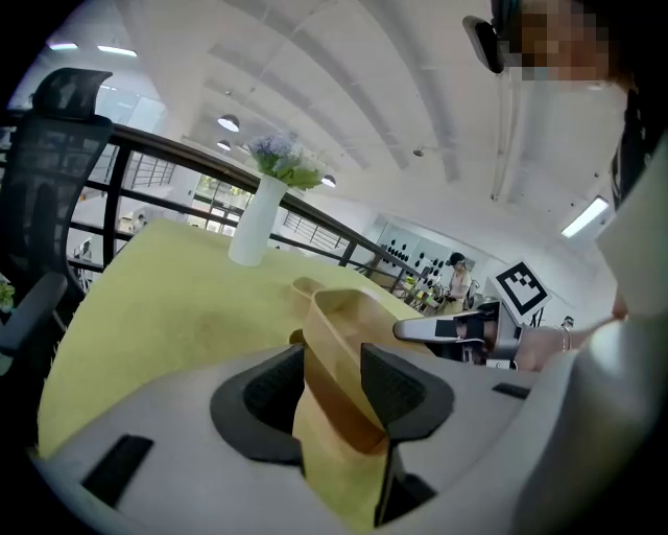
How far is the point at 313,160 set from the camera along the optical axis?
357mm

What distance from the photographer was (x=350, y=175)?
530.6 cm

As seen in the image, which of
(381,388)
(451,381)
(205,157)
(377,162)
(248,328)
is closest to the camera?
(451,381)

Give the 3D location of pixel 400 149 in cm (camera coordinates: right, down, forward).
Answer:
(168.3, -302.2, 335.1)

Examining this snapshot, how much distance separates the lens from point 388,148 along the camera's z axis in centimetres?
348.6

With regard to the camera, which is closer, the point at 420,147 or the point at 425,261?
the point at 420,147

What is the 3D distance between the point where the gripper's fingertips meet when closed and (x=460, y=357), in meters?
0.156

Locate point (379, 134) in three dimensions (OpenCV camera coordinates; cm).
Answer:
(107.7, -322.3, 308.8)

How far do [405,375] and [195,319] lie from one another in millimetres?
245

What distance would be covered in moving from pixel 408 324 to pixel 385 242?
6.020 metres

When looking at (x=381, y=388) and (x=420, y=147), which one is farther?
(x=420, y=147)

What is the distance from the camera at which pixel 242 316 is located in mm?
225

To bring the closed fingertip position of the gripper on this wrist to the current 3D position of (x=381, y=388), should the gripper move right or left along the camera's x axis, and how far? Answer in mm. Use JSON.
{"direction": "right", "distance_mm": 21}

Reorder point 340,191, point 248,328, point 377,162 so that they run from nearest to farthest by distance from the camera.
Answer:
point 248,328 → point 377,162 → point 340,191

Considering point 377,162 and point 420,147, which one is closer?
point 420,147

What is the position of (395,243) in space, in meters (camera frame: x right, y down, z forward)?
(2.239, -0.855, 5.635)

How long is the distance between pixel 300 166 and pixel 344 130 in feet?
15.455

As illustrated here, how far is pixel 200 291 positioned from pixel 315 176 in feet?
1.201

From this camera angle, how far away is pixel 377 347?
102 millimetres

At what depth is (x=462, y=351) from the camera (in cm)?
14.1

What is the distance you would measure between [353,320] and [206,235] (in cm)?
51.0

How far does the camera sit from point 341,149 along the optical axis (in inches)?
171.64

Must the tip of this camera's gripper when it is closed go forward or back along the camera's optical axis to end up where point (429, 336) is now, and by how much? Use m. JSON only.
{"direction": "forward", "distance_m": 0.046}

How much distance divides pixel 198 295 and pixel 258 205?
25.2cm

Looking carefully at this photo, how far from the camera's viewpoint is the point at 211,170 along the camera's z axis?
0.477 meters

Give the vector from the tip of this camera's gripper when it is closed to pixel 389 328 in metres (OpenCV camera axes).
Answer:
(0.066, 0.030, 0.089)

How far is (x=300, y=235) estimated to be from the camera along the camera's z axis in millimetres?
6115
